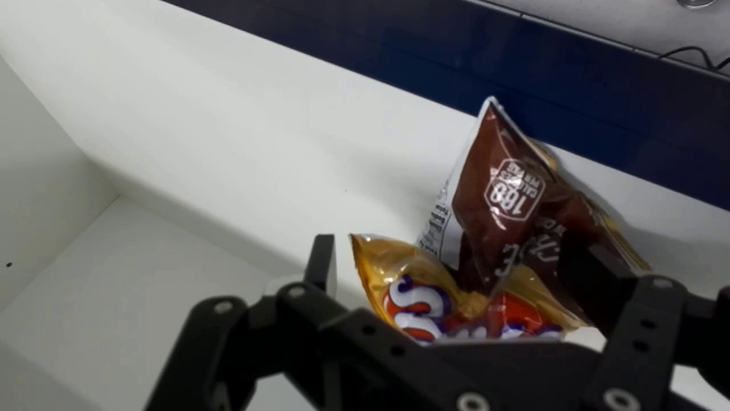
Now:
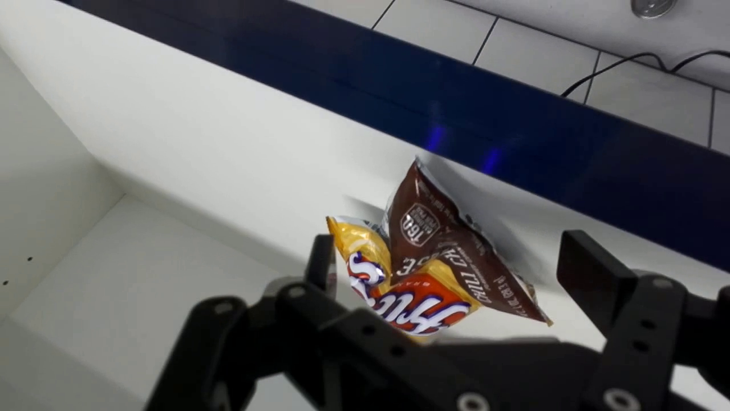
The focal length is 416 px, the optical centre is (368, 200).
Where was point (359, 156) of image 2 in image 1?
[390, 134]
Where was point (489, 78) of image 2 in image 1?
[559, 35]
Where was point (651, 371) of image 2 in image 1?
on the gripper
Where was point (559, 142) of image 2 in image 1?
[661, 113]
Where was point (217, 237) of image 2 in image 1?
[218, 243]
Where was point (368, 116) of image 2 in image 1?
[406, 79]
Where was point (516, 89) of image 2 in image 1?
[595, 49]
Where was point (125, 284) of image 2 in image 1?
[116, 294]
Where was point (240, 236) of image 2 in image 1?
[244, 241]
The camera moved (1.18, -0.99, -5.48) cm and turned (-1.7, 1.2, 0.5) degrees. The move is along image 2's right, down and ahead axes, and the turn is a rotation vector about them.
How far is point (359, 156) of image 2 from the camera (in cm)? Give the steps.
Same point in image 1: (390, 134)
Lens distortion: small
Without the rotation = (390, 134) rotated by (1.7, -1.2, -0.5) degrees = (381, 121)
Shift in y = 121 - 156 = -35 px
Pixels from centre = 121 - 200 = -79 px
Depth = (focal length * move down - pixels from centre * move ahead) / shift = (416 * (-0.99) - (-79) * (-5.48)) / (-35) = (-411.84 - 432.92) / (-35) = -844.76 / (-35) = 24.1 cm
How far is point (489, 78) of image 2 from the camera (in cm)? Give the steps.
Same point in image 1: (559, 35)
Lens distortion: small
Without the rotation = (559, 35) rotated by (1.7, -1.2, -0.5) degrees = (549, 21)
Shift in x = 549 - 489 = 60 px
Pixels from centre = 549 - 368 = 181 px
Depth = (focal length * move right - pixels from centre * move ahead) / shift = (416 * 1.18 - 181 * (-5.48)) / 60 = (490.88 - (-991.88)) / 60 = 1482.76 / 60 = 24.7 cm
